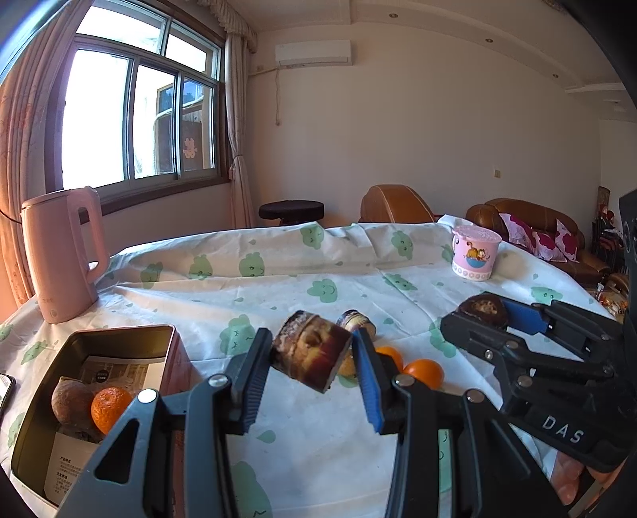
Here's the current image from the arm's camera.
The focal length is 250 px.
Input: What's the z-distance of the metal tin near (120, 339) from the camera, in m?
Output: 0.189 meters.
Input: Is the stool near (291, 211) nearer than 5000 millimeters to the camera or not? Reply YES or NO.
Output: YES.
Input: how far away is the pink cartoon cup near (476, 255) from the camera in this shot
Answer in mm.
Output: 356 millimeters.
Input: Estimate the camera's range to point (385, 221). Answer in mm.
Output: 1378 millimeters.
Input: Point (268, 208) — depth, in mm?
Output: 2065 millimeters.
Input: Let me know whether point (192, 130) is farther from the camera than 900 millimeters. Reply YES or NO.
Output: YES.
